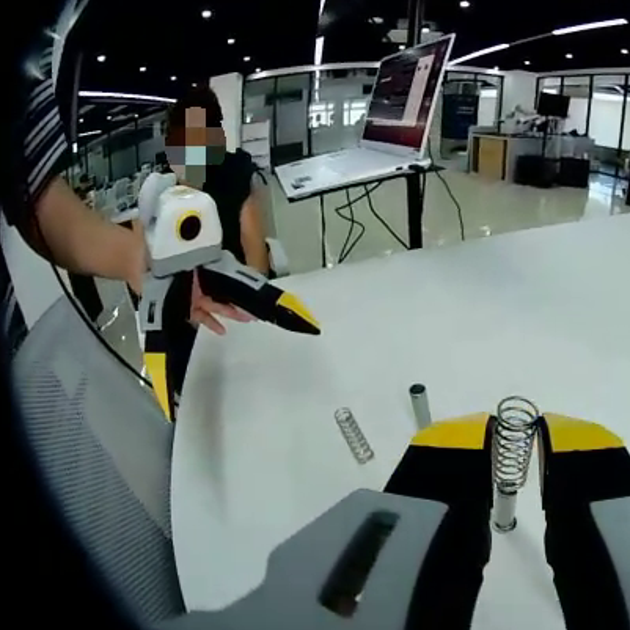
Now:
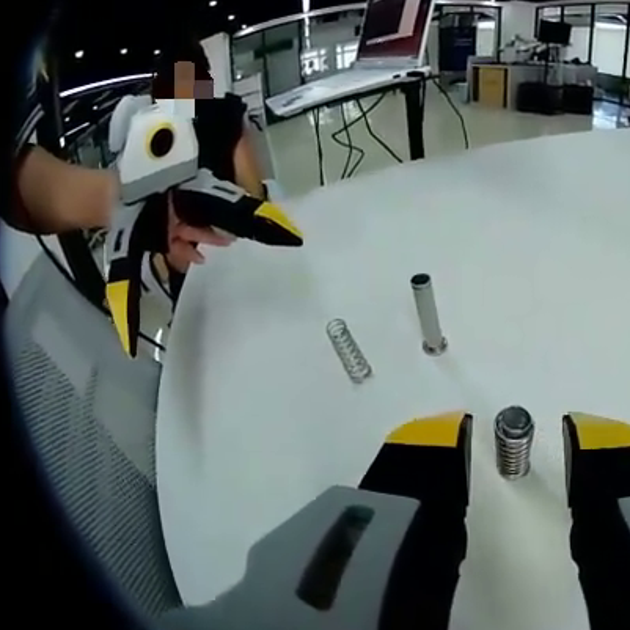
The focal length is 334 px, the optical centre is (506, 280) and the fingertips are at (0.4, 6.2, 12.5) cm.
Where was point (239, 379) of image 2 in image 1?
[257, 445]
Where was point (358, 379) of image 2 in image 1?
[363, 460]
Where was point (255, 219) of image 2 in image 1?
[277, 307]
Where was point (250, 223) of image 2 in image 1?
[272, 310]
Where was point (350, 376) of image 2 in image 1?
[355, 457]
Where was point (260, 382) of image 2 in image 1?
[275, 451]
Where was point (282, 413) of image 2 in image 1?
[296, 480]
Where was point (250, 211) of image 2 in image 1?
[272, 300]
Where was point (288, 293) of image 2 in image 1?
[300, 373]
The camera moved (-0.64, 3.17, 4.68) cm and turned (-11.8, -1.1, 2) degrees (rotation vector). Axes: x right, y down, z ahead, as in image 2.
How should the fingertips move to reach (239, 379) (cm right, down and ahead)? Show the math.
Match in image 1: (257, 445)
Lens distortion: too large to triangulate
Depth by eye ≈ 18.1 cm
Right of the camera ≈ -19.9 cm
Down from the camera ≈ 7.4 cm
Offset = (right, down, depth) - fingertips = (-19.9, 7.4, 18.1) - (0.4, 6.2, 12.5) = (-20.3, 1.2, 5.6) cm
Between the fingers? no
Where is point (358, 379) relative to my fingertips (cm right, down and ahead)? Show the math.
Match in image 1: (363, 460)
Lens distortion: too large to triangulate
Depth by eye ≈ 19.8 cm
Right of the camera ≈ -9.7 cm
Down from the camera ≈ 6.5 cm
Offset = (right, down, depth) - fingertips = (-9.7, 6.5, 19.8) - (0.4, 6.2, 12.5) = (-10.1, 0.3, 7.3) cm
Between the fingers? no
